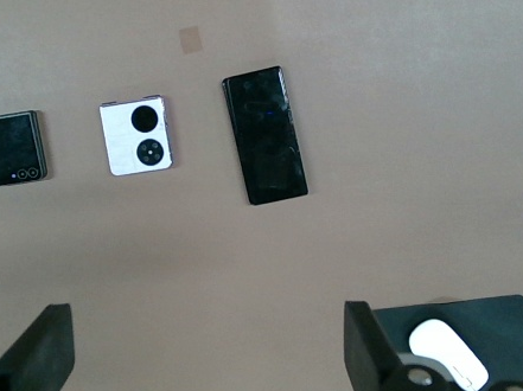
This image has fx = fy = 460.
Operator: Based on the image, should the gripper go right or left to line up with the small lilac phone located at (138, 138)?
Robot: Left.
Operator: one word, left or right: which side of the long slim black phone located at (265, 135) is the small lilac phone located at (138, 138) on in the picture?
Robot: Left.
